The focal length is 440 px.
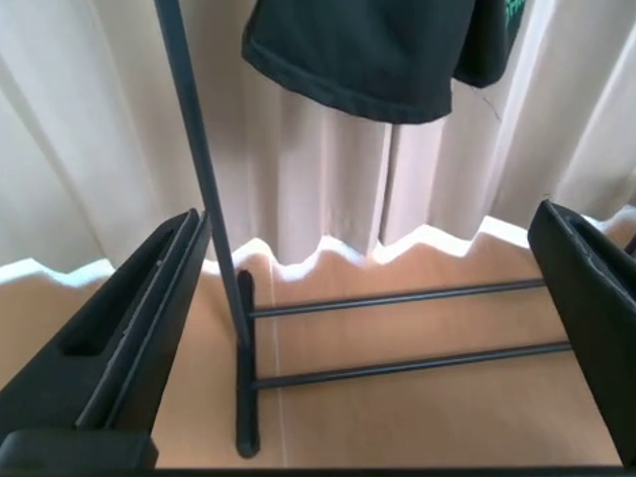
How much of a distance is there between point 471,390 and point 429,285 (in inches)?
10.97

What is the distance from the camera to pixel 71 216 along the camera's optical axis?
899 millimetres

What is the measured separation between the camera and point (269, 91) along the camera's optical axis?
0.764m

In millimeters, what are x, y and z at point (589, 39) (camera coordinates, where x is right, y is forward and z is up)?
(479, 750, 351)

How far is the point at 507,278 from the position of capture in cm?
108.7

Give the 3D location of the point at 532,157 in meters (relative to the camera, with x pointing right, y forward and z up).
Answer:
(0.476, 0.951, 0.179)

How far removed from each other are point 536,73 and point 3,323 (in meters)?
1.268

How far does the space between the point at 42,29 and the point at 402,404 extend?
2.905 ft

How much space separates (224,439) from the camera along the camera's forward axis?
83.7 centimetres

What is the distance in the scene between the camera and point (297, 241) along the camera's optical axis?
1.029 metres

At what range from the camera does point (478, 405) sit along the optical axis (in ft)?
2.827

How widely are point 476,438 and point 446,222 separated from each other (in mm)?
507

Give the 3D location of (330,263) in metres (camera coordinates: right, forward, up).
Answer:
(0.033, 1.116, -0.065)

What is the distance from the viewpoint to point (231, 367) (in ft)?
3.102

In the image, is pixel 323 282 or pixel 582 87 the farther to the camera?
pixel 323 282

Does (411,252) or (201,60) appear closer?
(201,60)

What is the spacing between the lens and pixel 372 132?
2.766 ft

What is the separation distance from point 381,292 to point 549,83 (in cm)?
57.0

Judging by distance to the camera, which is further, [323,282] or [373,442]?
[323,282]

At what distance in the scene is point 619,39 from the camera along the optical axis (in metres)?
0.742

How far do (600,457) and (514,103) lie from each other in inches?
27.24
